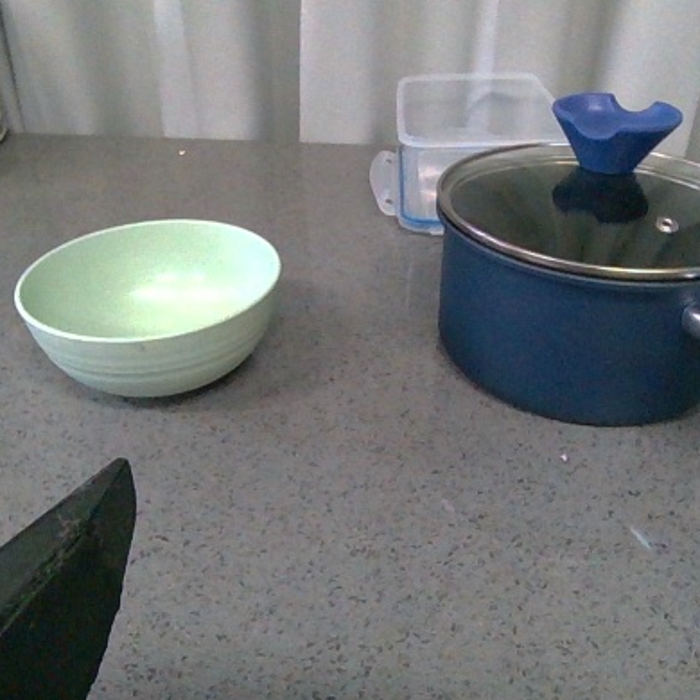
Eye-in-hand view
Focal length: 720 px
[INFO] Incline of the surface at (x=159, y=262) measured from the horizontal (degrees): 70
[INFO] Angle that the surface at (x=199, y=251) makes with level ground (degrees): 72
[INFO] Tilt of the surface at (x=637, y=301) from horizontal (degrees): 84
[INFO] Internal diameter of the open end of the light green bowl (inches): 4.9
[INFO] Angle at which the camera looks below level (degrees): 33
